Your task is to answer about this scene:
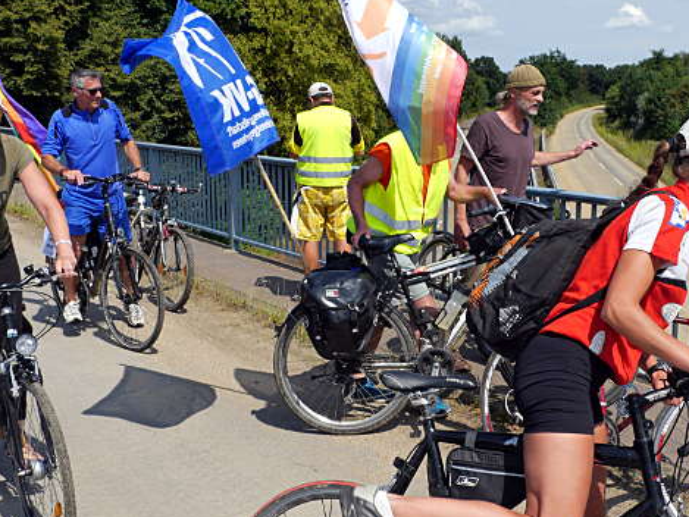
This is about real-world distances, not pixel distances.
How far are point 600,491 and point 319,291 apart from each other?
2.37 metres

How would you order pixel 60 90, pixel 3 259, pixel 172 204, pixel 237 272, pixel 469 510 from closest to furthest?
pixel 469 510 < pixel 3 259 < pixel 237 272 < pixel 172 204 < pixel 60 90

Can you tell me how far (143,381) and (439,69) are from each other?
3.11 meters

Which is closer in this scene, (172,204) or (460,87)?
(460,87)

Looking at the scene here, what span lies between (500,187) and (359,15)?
5.77 ft

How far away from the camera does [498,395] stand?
5.49 metres

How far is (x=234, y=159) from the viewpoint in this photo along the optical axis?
7439 mm

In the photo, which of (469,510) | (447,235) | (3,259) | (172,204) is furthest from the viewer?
(172,204)

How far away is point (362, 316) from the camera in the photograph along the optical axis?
17.1 ft

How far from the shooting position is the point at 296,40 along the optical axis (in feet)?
138

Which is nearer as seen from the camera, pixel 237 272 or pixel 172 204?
pixel 237 272

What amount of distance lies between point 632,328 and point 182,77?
5.38 m

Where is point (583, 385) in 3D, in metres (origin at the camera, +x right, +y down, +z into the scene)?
(0.69, 0.37, 2.81)

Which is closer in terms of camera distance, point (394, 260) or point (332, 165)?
point (394, 260)

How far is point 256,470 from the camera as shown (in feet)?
17.1

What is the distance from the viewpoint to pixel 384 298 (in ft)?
17.8

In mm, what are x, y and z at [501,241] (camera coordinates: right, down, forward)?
(811, -87, 5039)

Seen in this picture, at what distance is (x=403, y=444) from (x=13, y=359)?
7.38 ft

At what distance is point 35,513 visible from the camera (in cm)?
441

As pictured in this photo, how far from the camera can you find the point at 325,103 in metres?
8.61

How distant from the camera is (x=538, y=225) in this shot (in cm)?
318

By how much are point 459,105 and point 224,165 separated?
102 inches

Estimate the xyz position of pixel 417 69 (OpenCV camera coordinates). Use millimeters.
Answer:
(389, -998, 5201)
